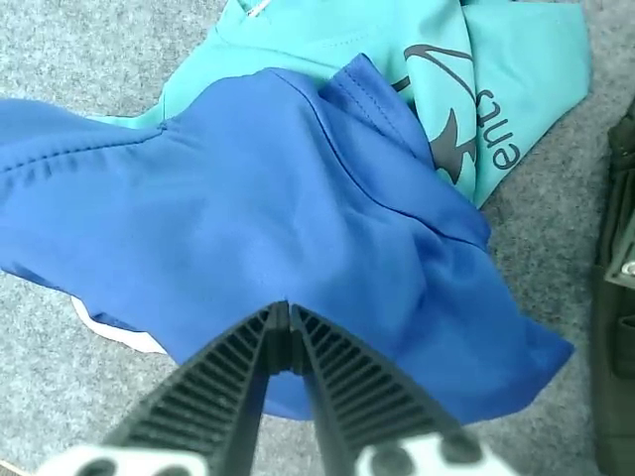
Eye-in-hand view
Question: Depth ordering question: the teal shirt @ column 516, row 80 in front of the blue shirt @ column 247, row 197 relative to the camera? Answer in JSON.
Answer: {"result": false}

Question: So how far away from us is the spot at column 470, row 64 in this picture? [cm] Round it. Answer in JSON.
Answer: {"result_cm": 21}

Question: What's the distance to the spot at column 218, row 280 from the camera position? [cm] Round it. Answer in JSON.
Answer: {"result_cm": 16}

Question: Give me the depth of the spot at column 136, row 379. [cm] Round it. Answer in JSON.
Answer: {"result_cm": 26}

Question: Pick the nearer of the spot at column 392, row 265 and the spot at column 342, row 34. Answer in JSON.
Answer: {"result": "spot at column 392, row 265"}

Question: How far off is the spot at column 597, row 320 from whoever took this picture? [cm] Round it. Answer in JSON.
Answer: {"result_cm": 23}

